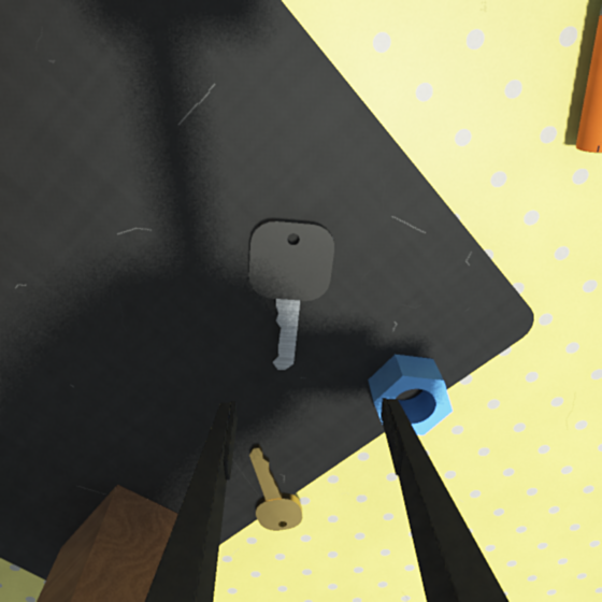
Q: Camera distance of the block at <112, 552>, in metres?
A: Roughly 0.179 m from the viewpoint.
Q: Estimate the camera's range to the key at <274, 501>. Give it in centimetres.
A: I'd estimate 20.5 cm.
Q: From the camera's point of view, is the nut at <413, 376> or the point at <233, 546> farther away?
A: The point at <233, 546> is more distant.
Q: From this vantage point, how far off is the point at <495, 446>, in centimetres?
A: The point at <495, 446> sits about 20.2 cm away.
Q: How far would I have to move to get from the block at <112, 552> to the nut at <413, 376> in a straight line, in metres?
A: Just about 0.132 m.
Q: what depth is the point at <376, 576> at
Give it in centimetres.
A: The point at <376, 576> sits about 24.1 cm away.
